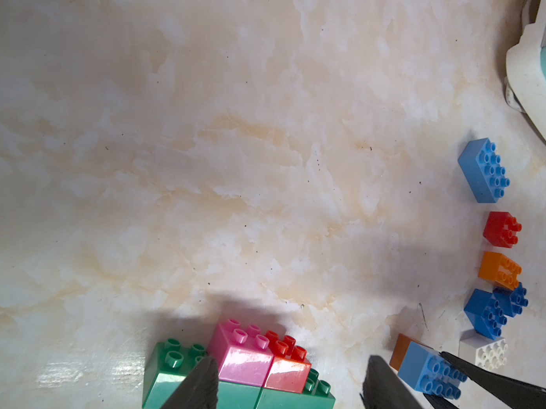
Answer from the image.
Question: what's the side-to-side gap from the fingers to the orange brick located at [500, 271]
[mm] Return JSON. Count right as positive.
Answer: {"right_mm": 253}

Question: Tell me the end-effector-frame translation to the blue brick located at [479, 162]. [mm] Return JSON. Count right and down and forward as positive.
Answer: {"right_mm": 203, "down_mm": -19, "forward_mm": 213}

Question: Quick sanity check: is the long green brick located at [281, 406] closer than 70 mm to the end effector tips? Return JSON.
Answer: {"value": false}

